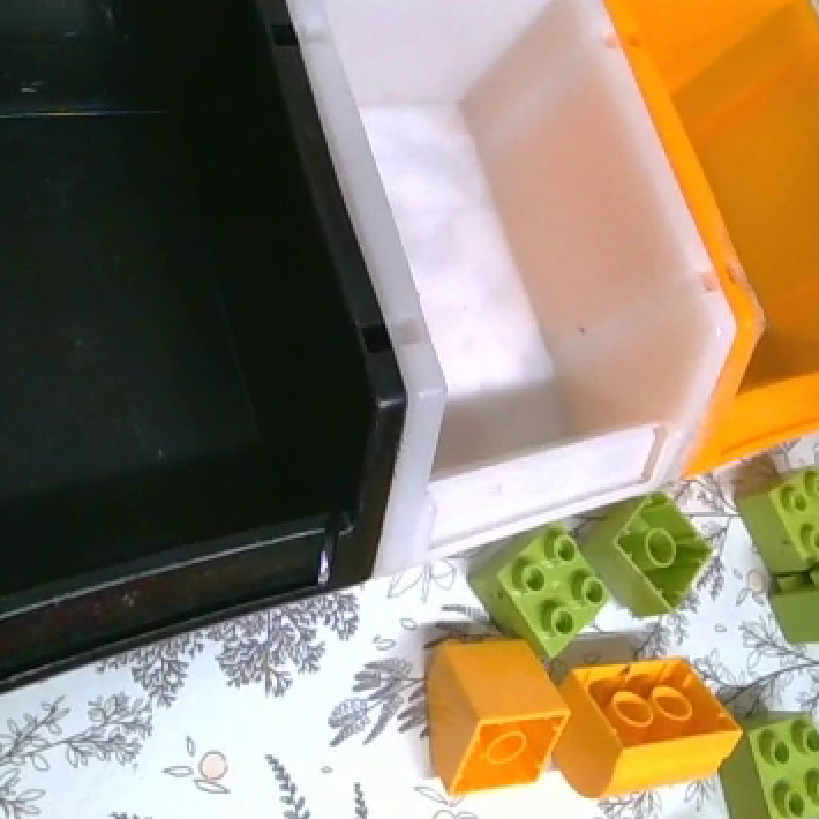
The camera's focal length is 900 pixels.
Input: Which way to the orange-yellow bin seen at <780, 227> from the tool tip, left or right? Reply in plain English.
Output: Right!
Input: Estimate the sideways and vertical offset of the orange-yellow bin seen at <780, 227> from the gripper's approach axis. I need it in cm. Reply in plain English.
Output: Shift 17.3 cm right and 6.1 cm down.
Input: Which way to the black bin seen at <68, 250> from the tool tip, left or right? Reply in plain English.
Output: Left!
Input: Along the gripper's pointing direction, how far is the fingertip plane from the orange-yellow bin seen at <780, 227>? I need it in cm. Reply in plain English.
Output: 29.6 cm along the approach axis.
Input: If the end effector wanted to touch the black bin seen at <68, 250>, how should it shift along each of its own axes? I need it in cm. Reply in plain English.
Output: It's 9.6 cm left, 3.0 cm down and 18.8 cm forward.
